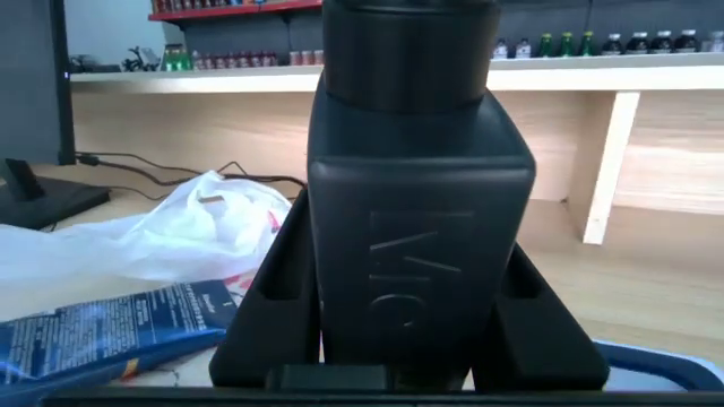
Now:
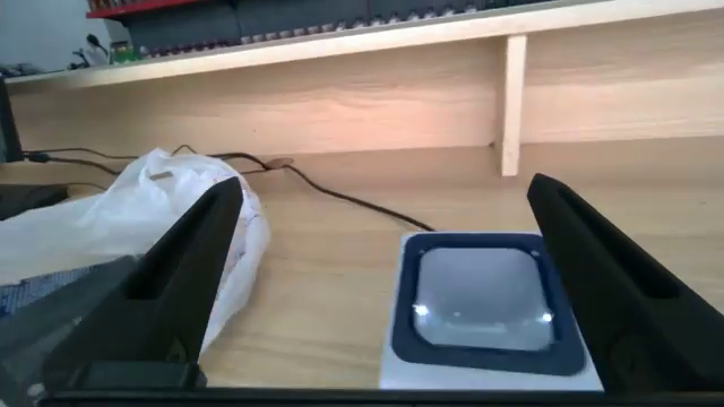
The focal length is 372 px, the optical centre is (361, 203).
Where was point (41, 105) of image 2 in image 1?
[97, 105]
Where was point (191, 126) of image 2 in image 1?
[242, 142]
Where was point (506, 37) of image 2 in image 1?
[616, 92]
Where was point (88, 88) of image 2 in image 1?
[146, 95]
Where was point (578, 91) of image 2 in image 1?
[678, 155]
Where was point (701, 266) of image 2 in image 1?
out of view
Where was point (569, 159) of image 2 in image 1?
[662, 232]
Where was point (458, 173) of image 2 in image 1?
[531, 231]
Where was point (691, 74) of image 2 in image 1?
out of view
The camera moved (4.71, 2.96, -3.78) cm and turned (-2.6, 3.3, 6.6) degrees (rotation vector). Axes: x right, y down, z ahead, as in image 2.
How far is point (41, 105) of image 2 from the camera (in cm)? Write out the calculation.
Match in image 1: (97, 105)
Lens distortion: small
With the camera's turn undone = (97, 105) rotated by (2.6, -3.3, -6.6) degrees = (49, 116)
Disparity in y = 116 - 105 = 11 px
Pixels from centre = 116 - 203 = -87 px
Depth = (focal length · move down - pixels from centre · move ahead) / disparity = (372 · 2.96 - (-87) · (-3.78)) / 11 = (1101.12 - 328.86) / 11 = 772.26 / 11 = 70.2 cm
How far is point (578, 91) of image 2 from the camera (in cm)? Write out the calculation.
Match in image 1: (678, 155)
Lens distortion: small
With the camera's turn undone = (678, 155) rotated by (2.6, -3.3, -6.6) degrees = (637, 107)
Disparity in x = 637 - 578 = 59 px
Pixels from centre = 637 - 361 = 276 px
Depth = (focal length · move right - pixels from centre · move ahead) / disparity = (372 · 4.71 - 276 · (-3.78)) / 59 = (1752.12 - (-1043.28)) / 59 = 2795.4 / 59 = 47.4 cm
